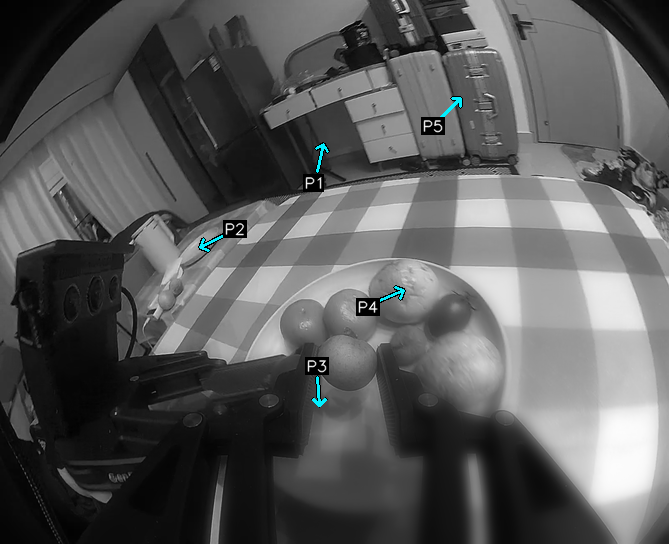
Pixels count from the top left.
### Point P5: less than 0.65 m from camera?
No

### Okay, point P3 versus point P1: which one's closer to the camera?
Point P3

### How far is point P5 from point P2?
About 1.544 m

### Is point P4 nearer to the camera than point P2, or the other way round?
Point P4

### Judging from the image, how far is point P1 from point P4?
About 2.335 m

